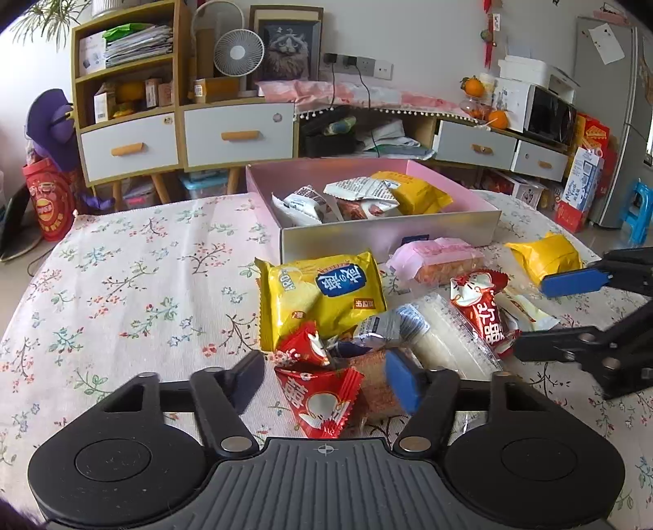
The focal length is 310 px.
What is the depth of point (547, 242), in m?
0.259
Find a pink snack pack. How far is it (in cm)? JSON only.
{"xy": [429, 262], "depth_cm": 23.1}
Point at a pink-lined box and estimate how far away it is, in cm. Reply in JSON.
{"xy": [470, 219], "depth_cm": 28.4}
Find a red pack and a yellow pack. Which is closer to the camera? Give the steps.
Red pack: at (320, 400), depth ≈ 13.8 cm
Yellow pack: at (336, 291), depth ≈ 19.0 cm
Comparison: 13.8 < 19.0
Answer: red pack
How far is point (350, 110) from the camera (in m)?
0.954
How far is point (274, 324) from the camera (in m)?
0.186
